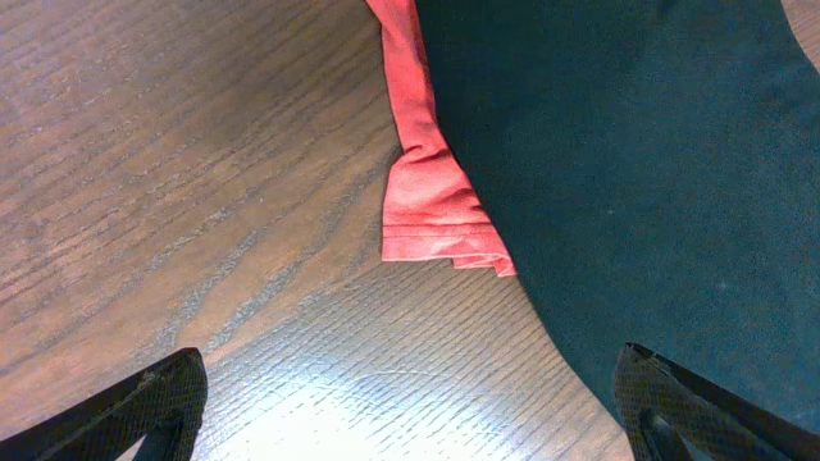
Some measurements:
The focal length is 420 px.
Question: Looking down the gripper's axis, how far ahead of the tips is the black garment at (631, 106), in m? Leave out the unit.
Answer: 0.176

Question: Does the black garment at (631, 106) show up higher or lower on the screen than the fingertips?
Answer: higher

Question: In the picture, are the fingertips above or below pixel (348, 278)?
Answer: below

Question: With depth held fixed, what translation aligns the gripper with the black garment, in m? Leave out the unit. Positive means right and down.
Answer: +0.129, -0.036

